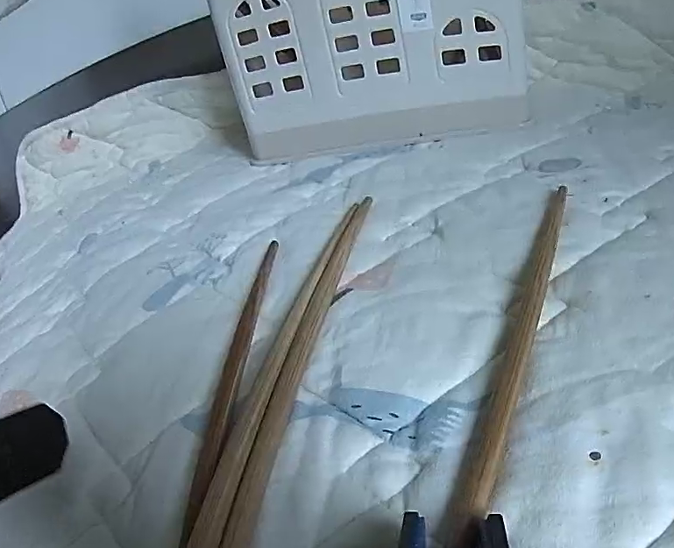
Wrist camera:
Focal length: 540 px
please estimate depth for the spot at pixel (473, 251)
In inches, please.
Approximately 8.4 in
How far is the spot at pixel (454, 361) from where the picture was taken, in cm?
Approximately 16.4 cm
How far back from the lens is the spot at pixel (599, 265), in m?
Approximately 0.186 m
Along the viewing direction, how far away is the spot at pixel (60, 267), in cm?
Approximately 33.8 cm
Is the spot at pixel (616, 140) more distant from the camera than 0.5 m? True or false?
False
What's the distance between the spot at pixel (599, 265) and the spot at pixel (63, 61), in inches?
Approximately 21.6 in
